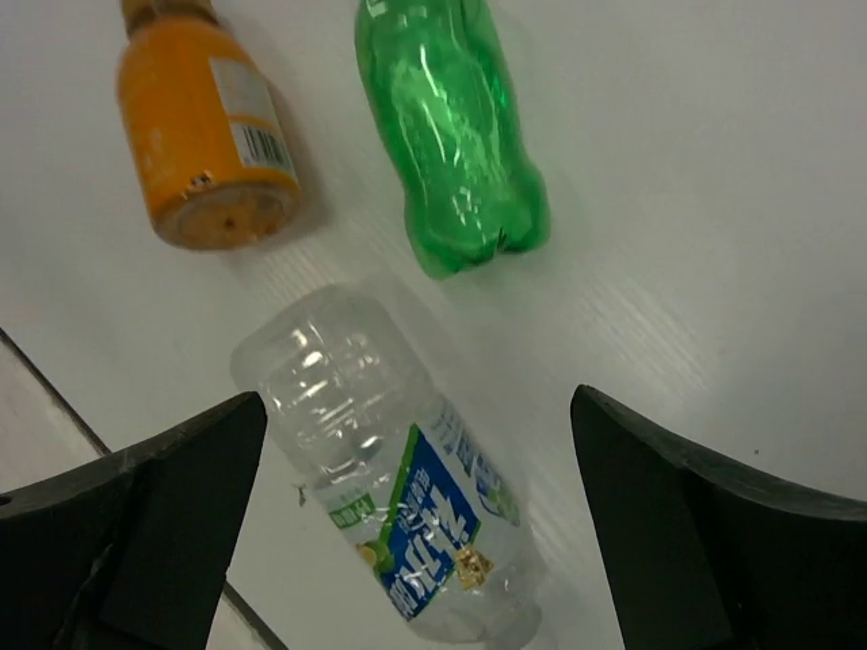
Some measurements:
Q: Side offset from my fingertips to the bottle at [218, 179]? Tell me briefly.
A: Should be 8.1 cm to the left.
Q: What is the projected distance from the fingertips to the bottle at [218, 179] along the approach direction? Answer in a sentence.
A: That'd be 10.1 cm.
